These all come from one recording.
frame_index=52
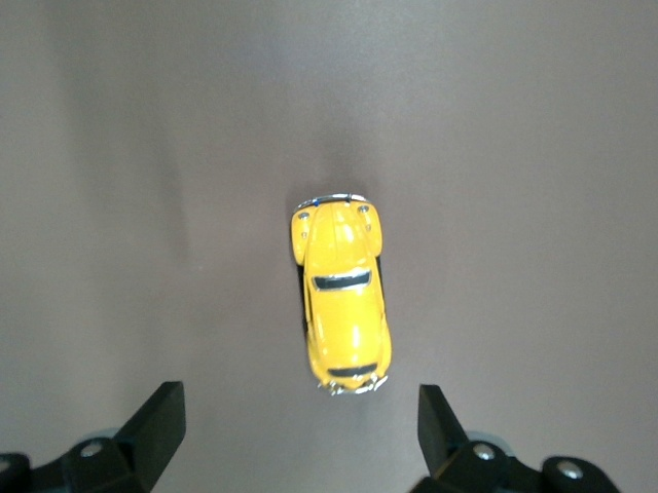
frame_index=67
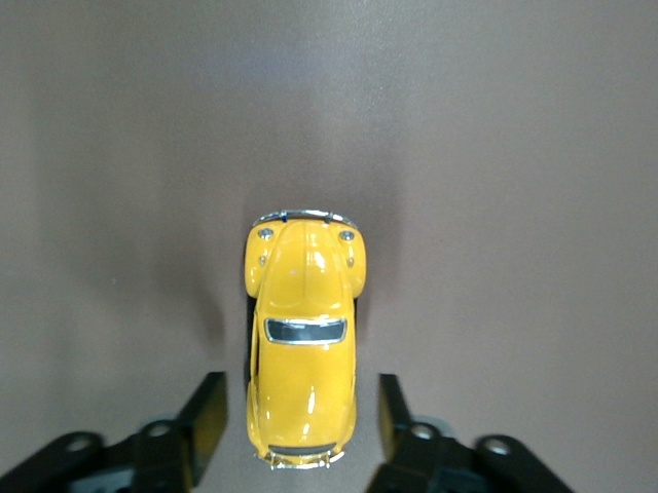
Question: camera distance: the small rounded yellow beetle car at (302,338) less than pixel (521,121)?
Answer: Yes.

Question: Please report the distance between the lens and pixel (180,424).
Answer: 120 millimeters.

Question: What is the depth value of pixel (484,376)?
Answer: 189 millimeters.

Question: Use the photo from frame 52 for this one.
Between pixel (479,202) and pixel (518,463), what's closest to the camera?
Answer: Pixel (518,463).

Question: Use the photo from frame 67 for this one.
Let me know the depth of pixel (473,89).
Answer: 164 millimeters.

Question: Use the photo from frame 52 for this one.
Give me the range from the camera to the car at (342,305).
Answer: 197 millimeters.

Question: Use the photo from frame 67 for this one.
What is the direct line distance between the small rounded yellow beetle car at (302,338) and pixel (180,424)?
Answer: 47 millimeters.

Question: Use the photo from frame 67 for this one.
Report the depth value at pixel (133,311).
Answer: 163 millimeters.

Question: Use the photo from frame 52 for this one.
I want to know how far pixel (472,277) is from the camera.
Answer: 231 millimeters.

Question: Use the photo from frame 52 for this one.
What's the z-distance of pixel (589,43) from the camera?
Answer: 211 millimeters.

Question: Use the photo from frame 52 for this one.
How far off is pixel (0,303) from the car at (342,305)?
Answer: 192 millimeters.

